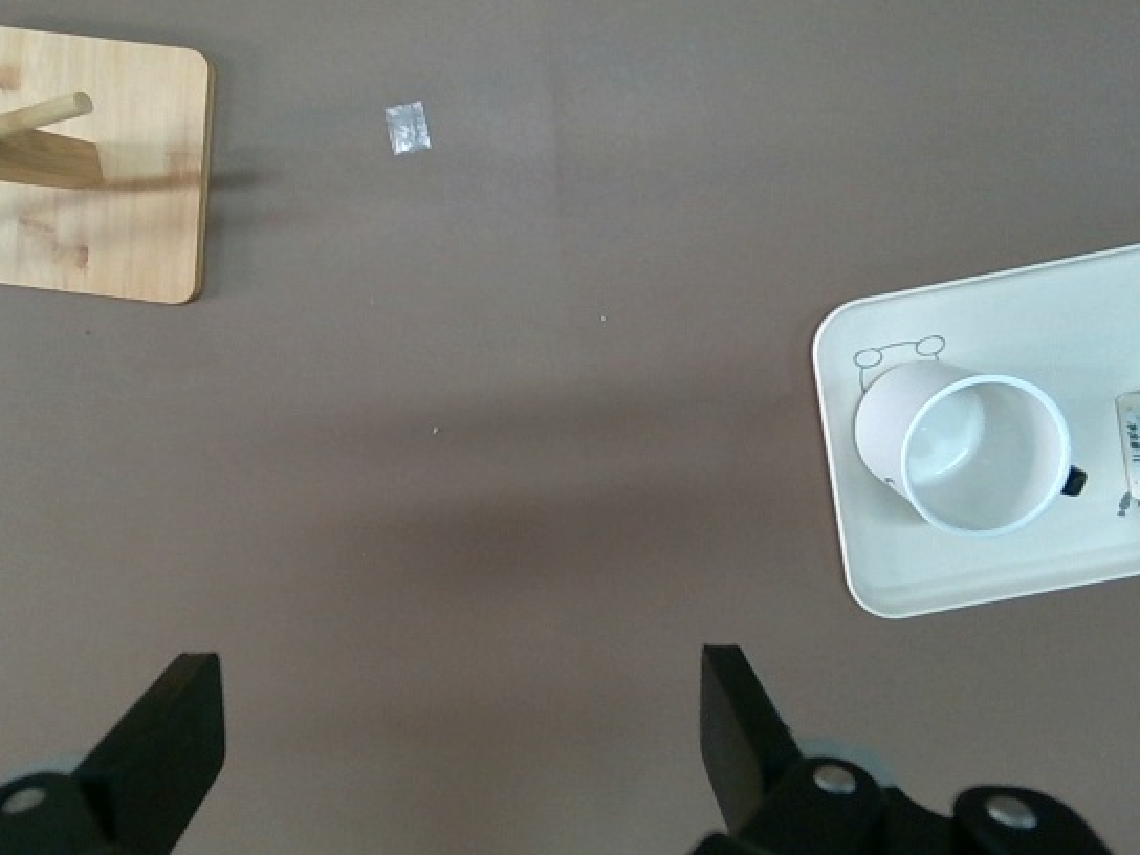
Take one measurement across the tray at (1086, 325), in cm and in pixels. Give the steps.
Real size ≈ 22.0 cm
Opposite edges: (989, 275), (1046, 589)
Size in the image = √((1046 - 989)² + (589 - 275)²) = 319 px
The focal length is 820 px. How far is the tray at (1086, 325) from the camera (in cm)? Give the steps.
Distance = focal length · real size / size in the image = 820 · 22.0 / 319 = 56.6 cm
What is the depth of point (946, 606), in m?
0.552
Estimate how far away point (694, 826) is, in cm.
58.1
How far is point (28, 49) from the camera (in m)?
0.505
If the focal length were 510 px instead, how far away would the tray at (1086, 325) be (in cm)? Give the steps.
Distance = focal length · real size / size in the image = 510 · 22.0 / 319 = 35.2 cm
